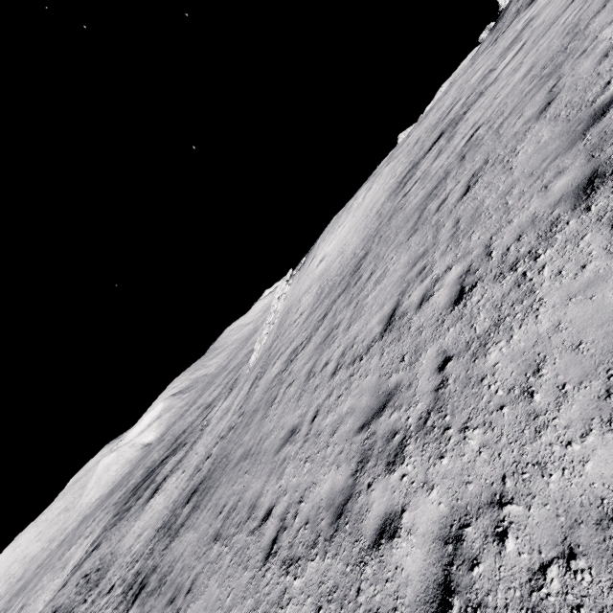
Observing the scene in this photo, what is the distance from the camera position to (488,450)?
3.19 m

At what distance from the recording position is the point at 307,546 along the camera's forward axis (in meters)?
4.88

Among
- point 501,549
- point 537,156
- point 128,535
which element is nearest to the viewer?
point 501,549

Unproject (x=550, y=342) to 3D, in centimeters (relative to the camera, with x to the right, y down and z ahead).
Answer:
(262, 39, 329)

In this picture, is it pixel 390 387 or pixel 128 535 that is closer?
pixel 390 387

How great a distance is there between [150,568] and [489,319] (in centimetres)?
1803

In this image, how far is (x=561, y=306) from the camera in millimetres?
3430

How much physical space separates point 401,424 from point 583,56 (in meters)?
8.88

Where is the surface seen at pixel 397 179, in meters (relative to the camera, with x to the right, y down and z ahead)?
(5.16, -7.24, 17.48)

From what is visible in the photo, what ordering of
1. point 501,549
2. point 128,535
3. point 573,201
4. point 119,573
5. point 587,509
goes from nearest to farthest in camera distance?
point 587,509, point 501,549, point 573,201, point 119,573, point 128,535

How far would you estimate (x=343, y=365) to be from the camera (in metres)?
8.14

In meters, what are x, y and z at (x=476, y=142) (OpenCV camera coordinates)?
(5.38, -5.20, 9.70)

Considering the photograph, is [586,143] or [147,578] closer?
[586,143]

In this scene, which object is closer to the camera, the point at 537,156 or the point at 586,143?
the point at 586,143

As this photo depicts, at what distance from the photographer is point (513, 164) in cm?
654

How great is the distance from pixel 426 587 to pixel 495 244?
16.1 ft

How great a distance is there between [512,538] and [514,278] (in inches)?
127

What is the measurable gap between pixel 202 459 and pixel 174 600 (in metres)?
12.2

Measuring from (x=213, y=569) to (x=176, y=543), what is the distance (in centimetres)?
662

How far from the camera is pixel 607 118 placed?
469cm

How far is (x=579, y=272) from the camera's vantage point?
3.49 metres

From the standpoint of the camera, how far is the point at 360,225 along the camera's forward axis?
1814 cm

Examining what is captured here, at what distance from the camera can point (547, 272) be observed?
3906 mm
